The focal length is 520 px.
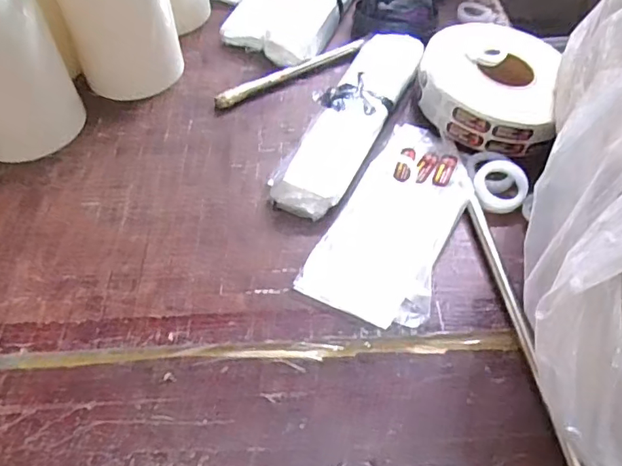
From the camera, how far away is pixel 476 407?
46.1 centimetres

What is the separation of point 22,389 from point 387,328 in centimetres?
33.2

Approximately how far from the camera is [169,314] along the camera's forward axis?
1.659 ft

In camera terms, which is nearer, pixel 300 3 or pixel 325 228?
pixel 325 228

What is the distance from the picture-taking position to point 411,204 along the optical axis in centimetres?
59.1

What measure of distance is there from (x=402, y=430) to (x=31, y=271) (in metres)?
0.396

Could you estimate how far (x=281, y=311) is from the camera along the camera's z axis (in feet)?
1.678

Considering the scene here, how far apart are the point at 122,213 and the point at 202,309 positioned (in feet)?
0.517

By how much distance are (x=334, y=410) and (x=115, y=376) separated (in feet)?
0.648

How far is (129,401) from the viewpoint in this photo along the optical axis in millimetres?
455

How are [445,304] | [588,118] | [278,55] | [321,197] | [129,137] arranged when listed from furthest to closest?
[278,55]
[129,137]
[321,197]
[445,304]
[588,118]

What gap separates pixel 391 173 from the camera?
2.021ft

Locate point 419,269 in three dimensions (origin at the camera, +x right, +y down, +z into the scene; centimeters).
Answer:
(11.2, 3.8, 54.1)

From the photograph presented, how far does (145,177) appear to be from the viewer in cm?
60.9

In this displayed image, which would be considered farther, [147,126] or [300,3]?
[300,3]

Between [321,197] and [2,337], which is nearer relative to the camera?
[2,337]

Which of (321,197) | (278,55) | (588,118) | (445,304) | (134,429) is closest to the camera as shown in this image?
(588,118)

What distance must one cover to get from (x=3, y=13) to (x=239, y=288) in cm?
36.8

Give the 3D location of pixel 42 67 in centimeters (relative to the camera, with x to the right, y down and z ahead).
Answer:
(-30.2, -18.6, 58.8)

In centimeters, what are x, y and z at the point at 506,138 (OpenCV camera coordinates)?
(23.1, -11.2, 61.8)

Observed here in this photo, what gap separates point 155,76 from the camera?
690 millimetres

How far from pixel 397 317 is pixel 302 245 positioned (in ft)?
0.414

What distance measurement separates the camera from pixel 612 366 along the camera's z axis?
0.301 meters
